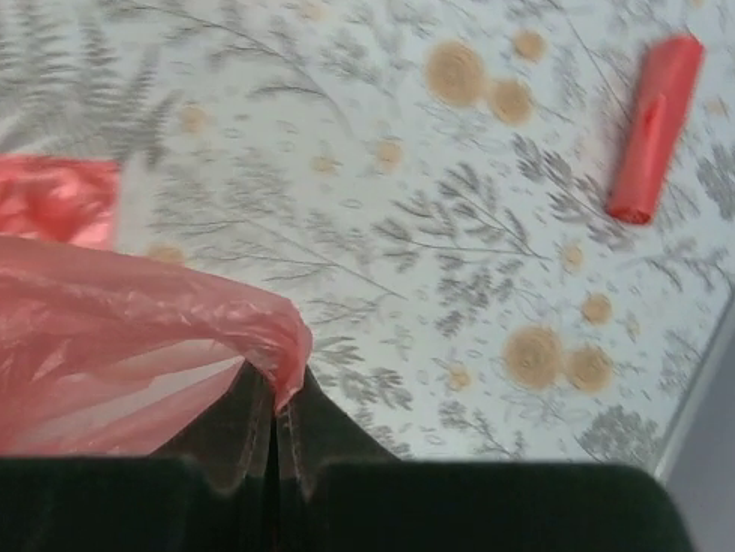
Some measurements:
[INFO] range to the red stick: 36 centimetres
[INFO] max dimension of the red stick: 12 centimetres
